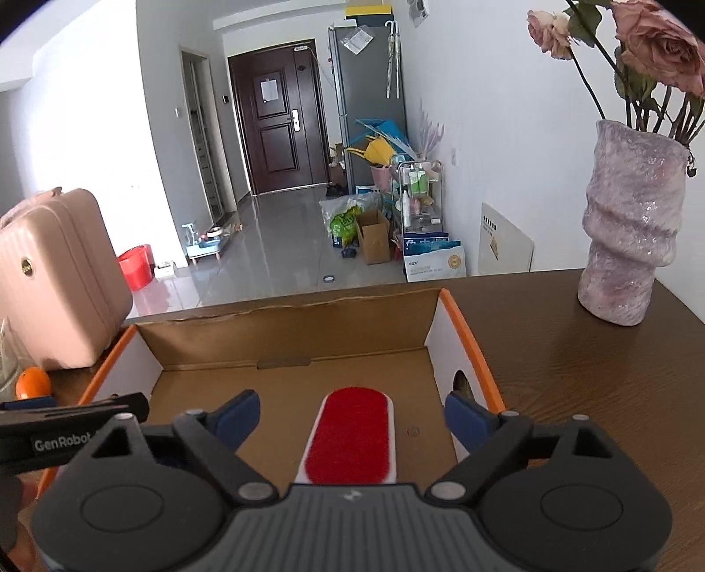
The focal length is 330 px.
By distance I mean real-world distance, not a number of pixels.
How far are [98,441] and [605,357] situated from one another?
16.11 inches

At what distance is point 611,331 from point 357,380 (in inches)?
12.44

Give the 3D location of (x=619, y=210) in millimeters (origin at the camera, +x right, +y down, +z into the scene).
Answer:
(285, -116, 251)

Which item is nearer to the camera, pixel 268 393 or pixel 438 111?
pixel 268 393

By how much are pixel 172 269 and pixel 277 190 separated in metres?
2.316

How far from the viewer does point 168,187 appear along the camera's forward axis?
224.0 cm

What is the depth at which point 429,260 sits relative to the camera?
1530 millimetres

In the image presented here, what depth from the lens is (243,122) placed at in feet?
12.169

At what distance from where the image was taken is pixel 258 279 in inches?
86.86

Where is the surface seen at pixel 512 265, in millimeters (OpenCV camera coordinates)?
(548, -183, 1037)

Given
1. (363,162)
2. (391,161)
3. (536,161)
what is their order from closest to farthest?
(536,161) < (391,161) < (363,162)

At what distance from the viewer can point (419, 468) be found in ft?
0.733

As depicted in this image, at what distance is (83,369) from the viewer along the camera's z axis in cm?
35.4

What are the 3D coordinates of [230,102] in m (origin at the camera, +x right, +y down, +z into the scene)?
(-1.638, -2.858, 3.444)

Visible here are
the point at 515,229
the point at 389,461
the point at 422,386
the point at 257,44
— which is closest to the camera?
the point at 389,461

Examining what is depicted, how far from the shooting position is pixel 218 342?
0.320 m

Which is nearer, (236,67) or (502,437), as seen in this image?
(502,437)

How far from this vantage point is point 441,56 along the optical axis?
1.261 meters

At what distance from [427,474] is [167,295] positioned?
98.23 inches

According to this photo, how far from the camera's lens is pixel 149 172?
203.2cm

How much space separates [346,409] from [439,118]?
1.851 metres

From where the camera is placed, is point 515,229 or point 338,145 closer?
point 515,229

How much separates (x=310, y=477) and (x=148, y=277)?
2.919 metres
